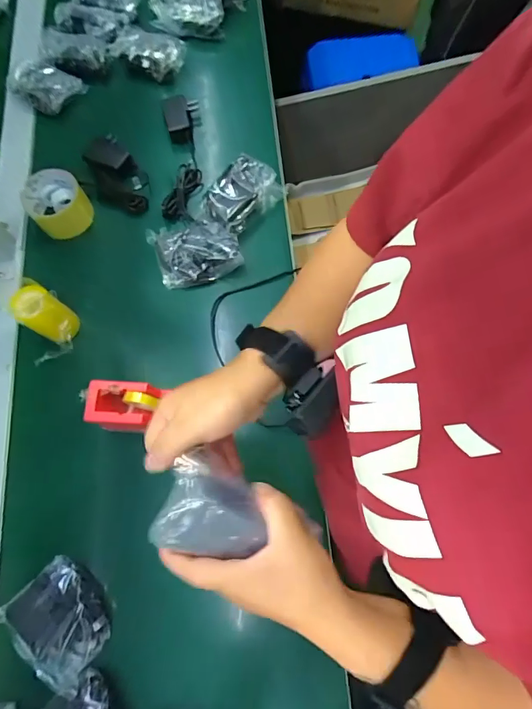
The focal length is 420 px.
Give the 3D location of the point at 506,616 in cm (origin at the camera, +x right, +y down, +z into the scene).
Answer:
(10.5, 11.4, 18.2)

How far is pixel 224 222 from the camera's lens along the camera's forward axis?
605 mm

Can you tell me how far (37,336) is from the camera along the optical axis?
21.99 inches

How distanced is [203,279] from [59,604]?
0.433 metres

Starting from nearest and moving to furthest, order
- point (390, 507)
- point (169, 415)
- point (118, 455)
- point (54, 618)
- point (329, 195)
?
point (390, 507) < point (169, 415) < point (54, 618) < point (118, 455) < point (329, 195)

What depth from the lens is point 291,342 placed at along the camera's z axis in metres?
0.321

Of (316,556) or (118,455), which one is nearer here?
(316,556)

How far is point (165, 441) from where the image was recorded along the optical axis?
309mm

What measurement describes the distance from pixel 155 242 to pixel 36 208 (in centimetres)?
20.8

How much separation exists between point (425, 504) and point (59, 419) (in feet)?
1.732

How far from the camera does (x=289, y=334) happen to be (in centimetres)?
32.3

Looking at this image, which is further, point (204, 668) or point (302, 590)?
point (204, 668)

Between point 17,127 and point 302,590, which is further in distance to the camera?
point 17,127

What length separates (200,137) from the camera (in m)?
0.728

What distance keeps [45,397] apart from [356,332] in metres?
0.490

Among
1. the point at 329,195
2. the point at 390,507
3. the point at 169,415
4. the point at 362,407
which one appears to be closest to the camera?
the point at 390,507

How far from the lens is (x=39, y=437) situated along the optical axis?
57.3 cm

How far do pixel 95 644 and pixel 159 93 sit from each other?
83.4 centimetres

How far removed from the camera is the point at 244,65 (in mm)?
868

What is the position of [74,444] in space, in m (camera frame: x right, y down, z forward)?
(-0.270, 0.127, 0.589)

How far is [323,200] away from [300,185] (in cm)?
7.5

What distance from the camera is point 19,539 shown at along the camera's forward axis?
1.749 feet

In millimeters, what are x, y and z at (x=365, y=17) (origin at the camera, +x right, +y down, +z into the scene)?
(308, -1042, 1292)
